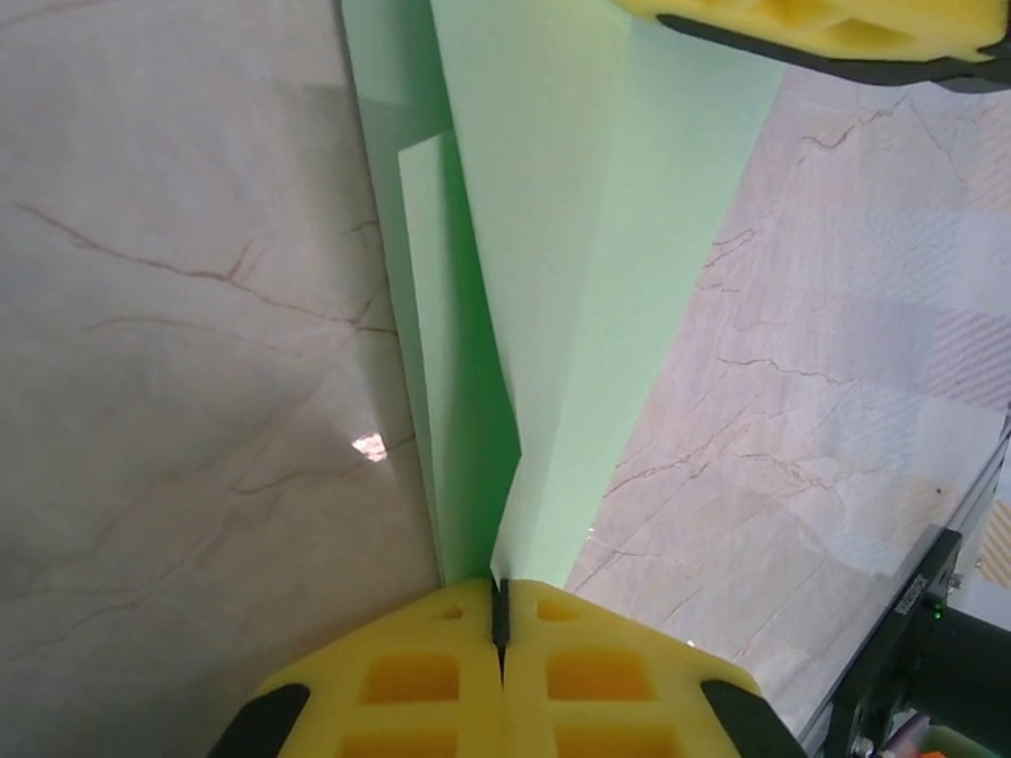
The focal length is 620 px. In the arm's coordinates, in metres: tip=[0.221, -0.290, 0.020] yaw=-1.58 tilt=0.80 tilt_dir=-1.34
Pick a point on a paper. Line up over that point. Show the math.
Paper: at (608, 127)
Spot straight below the gripper: (482, 603)
Gap right in the picture: about 0.022 m
Gap up in the picture: about 0.070 m
Picture right, in the arm's axes = (cos(yaw), sin(yaw)) = (cos(-1.58), sin(-1.58)) = (-0.009, -1.000)
Picture up, in the arm's axes = (-sin(yaw), cos(yaw)) = (1.000, -0.009)
Move = gap right * picture right + gap up * picture up = 0.022 * (-0.009, -1.000) + 0.070 * (1.000, -0.009) = (0.070, -0.023) m
New position = tip + move = (0.221, -0.290) + (0.070, -0.023) = (0.291, -0.313) m
Distance to move = sqrt(0.070^2 + (-0.023)^2) = 0.074 m
Lined up already (within 0.02 m)? 0.074 >= 0.02, so no
